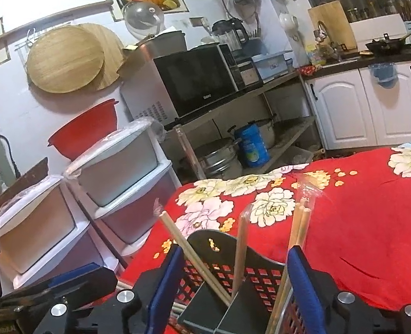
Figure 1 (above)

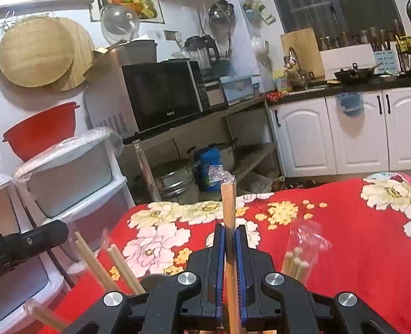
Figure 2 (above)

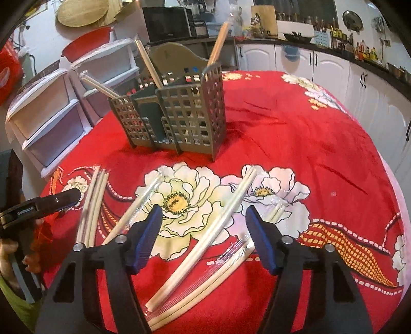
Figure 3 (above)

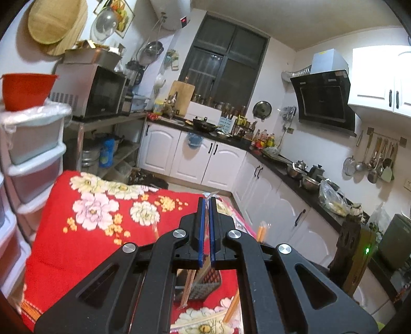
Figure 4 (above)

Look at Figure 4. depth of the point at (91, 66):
48.1cm
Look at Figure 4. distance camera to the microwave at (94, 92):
56.8cm
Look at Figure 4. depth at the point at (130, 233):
41.2cm
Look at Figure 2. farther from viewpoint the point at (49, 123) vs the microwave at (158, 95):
the microwave at (158, 95)
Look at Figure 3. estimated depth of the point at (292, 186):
15.9cm
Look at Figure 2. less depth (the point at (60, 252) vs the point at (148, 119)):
the point at (60, 252)
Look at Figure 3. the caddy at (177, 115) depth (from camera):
19.0cm
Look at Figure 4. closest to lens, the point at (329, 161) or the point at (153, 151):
the point at (329, 161)
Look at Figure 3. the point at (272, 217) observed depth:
14.1cm
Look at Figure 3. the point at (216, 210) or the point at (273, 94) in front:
the point at (216, 210)
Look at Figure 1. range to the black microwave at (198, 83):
94.2cm
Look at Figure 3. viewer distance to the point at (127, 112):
22.0cm
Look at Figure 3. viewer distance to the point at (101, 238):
15.0cm
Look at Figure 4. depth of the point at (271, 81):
212.3cm
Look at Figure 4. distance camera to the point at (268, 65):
204.6cm
